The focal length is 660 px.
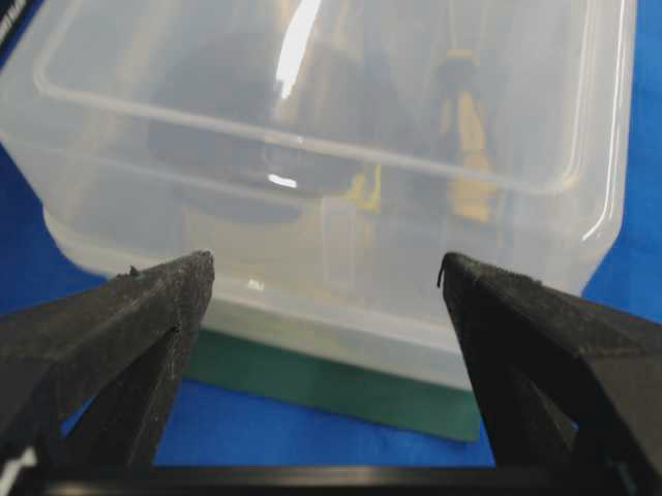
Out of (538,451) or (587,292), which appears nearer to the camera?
(538,451)

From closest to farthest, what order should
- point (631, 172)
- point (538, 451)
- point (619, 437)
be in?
point (619, 437) → point (538, 451) → point (631, 172)

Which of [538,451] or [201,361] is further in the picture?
[201,361]

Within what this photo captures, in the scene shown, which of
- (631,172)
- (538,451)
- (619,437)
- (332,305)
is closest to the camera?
(619,437)

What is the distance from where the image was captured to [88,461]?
122mm

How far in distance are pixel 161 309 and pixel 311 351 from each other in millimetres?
155

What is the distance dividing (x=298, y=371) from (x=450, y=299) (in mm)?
135

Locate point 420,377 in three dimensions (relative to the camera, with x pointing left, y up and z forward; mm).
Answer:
(-42, -56, 276)

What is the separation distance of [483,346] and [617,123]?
0.080m

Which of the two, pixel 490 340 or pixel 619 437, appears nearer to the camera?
pixel 619 437

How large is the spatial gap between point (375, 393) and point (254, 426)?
0.171 ft

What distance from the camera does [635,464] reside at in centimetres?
8.5

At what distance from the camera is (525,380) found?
0.133m

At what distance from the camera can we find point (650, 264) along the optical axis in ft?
0.990

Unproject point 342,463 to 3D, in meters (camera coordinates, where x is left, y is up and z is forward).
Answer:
(-0.010, -0.089, 0.265)

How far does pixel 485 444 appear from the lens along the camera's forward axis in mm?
268

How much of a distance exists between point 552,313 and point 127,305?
0.245ft

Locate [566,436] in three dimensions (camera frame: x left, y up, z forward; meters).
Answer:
(-0.047, -0.037, 0.124)

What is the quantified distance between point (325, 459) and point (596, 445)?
0.624 ft

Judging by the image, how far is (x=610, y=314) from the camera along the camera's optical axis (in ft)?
0.368

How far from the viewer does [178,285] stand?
0.141m

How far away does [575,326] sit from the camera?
0.106m

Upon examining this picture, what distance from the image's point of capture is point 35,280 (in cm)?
30.4
